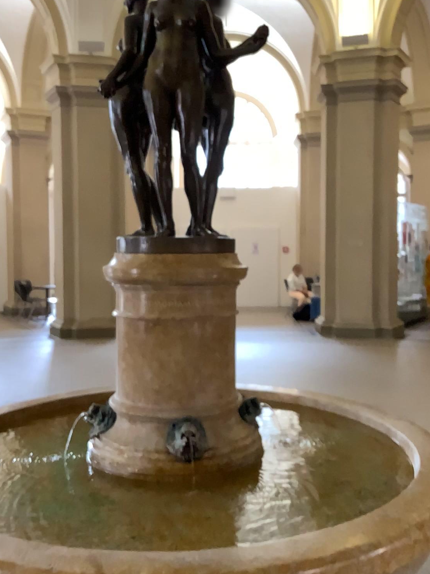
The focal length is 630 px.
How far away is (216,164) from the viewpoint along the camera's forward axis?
2.34m

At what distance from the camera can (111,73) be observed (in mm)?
2156

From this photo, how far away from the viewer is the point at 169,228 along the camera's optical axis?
2238 millimetres

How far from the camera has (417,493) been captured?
6.01 ft

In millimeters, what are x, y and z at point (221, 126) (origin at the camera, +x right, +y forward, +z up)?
(27, 2329, 601)

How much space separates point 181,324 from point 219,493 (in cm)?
61

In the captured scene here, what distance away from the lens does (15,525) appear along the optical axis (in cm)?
180

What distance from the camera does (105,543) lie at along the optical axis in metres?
1.87

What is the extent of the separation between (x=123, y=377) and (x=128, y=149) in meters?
0.84

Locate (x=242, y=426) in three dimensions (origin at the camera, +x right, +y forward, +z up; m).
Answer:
(0.10, 2.29, -0.51)

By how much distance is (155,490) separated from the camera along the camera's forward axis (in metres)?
2.17

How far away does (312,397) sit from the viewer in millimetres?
3017

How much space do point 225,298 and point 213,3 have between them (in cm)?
112

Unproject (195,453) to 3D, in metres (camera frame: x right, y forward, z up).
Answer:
(-0.06, 2.10, -0.55)

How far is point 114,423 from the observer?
224 cm

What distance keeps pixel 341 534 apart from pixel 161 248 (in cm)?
106

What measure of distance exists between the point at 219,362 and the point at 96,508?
2.07 feet

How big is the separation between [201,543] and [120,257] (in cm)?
96
